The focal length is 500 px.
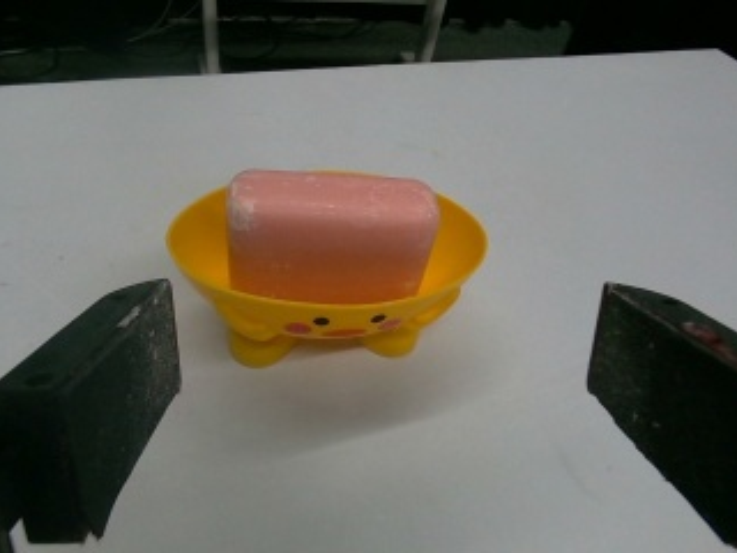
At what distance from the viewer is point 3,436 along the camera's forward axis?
5.9 centimetres

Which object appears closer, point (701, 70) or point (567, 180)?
point (567, 180)

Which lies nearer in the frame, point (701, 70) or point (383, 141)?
point (383, 141)

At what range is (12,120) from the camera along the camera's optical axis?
29.3 centimetres

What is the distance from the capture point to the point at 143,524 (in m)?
0.168

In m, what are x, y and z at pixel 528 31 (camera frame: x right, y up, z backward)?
(0.722, 1.114, -2.309)

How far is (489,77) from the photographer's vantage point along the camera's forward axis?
0.439m

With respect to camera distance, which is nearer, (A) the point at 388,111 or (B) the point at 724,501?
(B) the point at 724,501

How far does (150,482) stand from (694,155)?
438 mm

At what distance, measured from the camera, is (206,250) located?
20.1cm

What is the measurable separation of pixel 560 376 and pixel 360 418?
100 mm

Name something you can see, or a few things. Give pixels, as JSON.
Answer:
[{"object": "small yellow dish", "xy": [196, 256]}]

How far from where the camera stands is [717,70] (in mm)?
535

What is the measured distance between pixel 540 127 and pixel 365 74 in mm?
144

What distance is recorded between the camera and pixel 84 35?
1.592 m

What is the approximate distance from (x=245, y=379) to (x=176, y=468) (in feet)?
0.146

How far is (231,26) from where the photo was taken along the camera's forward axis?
6.105ft

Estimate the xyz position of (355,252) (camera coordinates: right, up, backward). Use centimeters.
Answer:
(-0.5, 0.9, -18.1)
